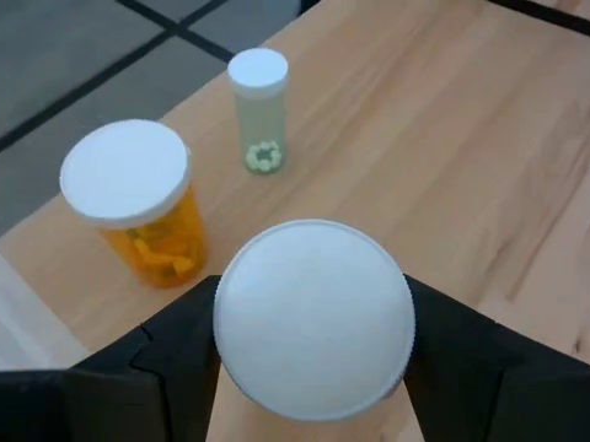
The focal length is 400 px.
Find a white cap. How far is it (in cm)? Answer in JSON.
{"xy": [315, 314], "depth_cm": 8.6}
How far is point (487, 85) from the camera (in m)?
0.25
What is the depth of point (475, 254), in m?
0.19
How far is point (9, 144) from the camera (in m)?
1.56
